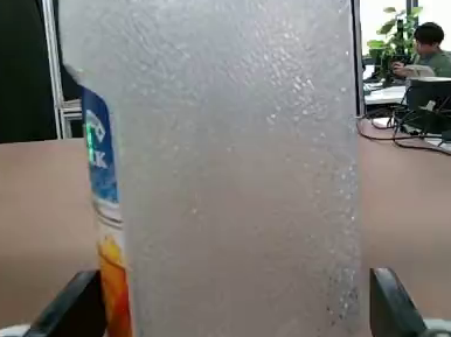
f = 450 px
Input: Calculate the tool-frame translation, excluding approach, that aligns the gripper with the bottle at <222, 104>. Roughly is fine.
Output: 0 cm left and 6 cm up
